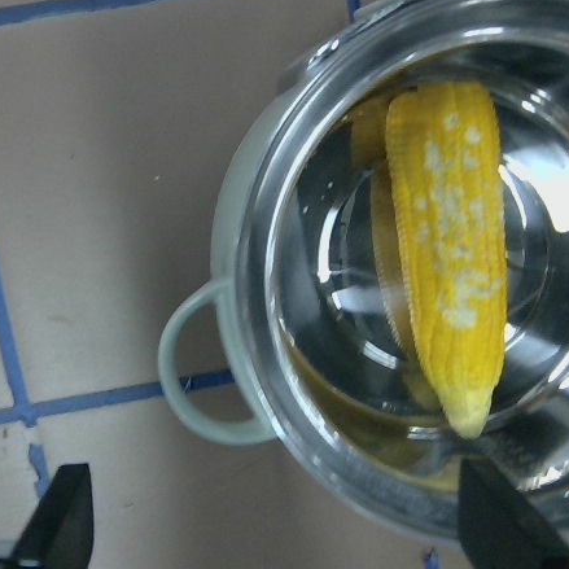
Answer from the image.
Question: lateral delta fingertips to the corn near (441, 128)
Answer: right by 84mm

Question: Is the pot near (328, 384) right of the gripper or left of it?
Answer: right

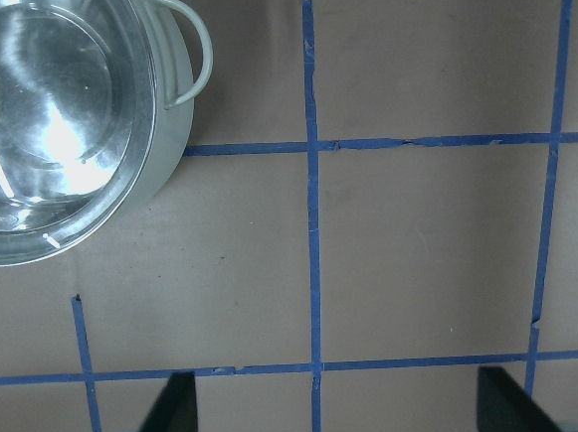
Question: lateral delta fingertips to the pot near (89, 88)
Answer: left by 190mm

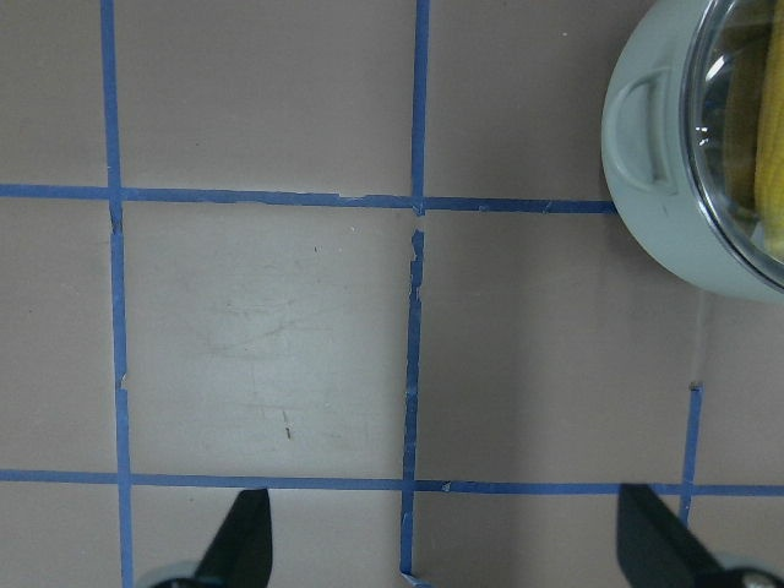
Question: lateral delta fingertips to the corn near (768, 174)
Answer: right by 234mm

